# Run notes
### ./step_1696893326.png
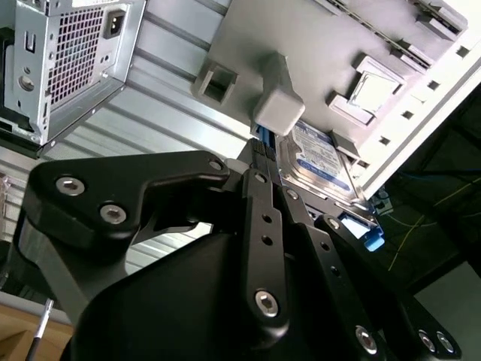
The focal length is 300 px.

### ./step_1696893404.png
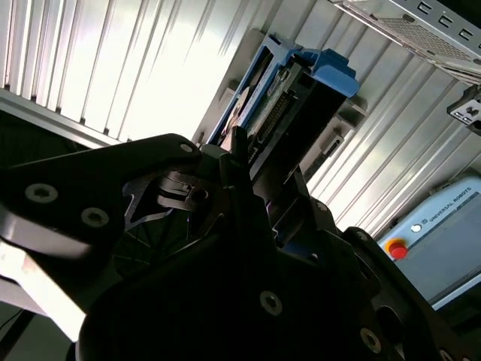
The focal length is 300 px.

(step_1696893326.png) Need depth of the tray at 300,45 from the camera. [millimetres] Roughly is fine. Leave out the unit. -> 313
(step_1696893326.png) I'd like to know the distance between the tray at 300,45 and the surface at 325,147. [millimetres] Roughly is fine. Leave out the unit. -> 111
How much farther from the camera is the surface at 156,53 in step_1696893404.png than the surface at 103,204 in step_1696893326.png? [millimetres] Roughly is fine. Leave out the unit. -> 352
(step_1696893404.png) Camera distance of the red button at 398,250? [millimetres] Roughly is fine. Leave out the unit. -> 520
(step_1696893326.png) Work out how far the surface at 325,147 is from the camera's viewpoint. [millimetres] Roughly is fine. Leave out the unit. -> 323
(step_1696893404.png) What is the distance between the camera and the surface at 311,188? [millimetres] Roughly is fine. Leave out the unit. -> 527
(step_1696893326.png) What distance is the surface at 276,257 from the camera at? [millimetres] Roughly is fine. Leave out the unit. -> 81
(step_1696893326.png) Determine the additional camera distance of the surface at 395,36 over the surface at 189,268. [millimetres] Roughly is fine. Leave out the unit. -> 229
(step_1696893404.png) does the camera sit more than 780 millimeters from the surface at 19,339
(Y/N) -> Y
